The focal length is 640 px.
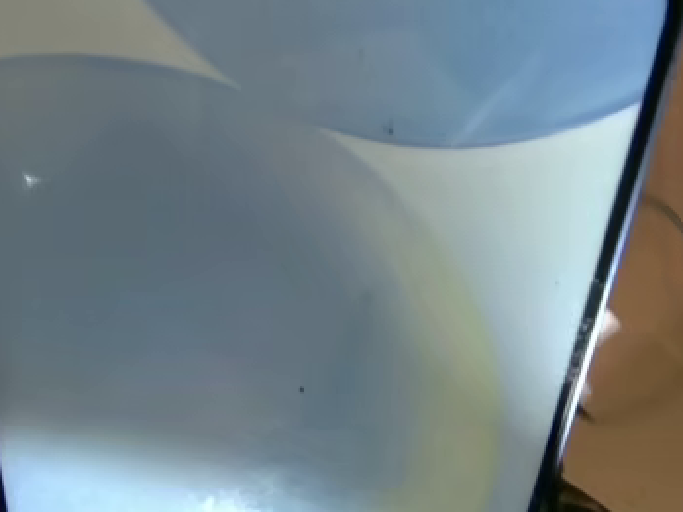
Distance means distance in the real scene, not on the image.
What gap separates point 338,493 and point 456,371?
22 millimetres

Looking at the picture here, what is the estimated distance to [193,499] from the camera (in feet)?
0.260

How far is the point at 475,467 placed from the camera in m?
0.080

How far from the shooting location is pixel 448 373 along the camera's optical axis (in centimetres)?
7.5

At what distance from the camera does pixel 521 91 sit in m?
0.064

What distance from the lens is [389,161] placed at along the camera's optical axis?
0.218 feet

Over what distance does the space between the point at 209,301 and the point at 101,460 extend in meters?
0.027

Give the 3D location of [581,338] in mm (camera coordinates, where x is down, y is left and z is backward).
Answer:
(9, -27, -75)

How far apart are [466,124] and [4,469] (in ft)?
0.229

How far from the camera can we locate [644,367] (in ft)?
3.138

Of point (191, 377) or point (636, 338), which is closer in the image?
point (191, 377)

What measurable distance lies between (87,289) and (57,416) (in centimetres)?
1.8

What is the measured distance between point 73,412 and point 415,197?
0.157ft

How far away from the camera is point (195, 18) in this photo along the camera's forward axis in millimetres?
61

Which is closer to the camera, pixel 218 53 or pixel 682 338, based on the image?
pixel 218 53

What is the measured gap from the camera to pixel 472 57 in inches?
2.48

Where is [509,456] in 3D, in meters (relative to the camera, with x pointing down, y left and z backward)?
(0.025, -0.020, -0.080)

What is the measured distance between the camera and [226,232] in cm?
6.8

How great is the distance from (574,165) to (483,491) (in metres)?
0.042

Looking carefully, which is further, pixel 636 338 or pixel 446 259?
pixel 636 338

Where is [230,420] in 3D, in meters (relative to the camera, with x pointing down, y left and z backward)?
(0.020, 0.014, -0.076)
